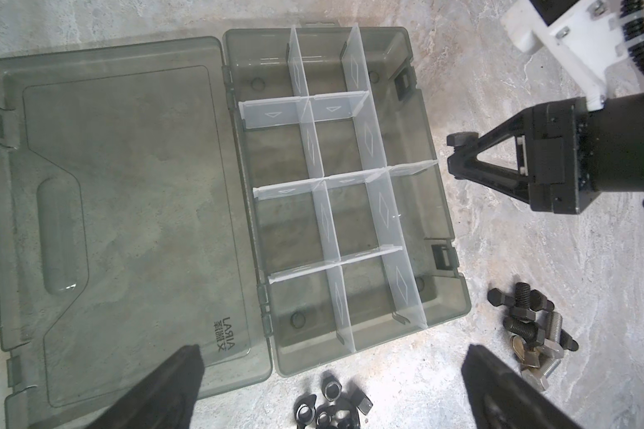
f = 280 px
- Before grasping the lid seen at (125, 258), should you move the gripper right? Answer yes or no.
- No.
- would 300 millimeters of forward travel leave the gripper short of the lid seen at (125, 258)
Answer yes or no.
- No.
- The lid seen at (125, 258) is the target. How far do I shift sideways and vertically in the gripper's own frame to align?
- Left: 186 millimeters / down: 72 millimeters.
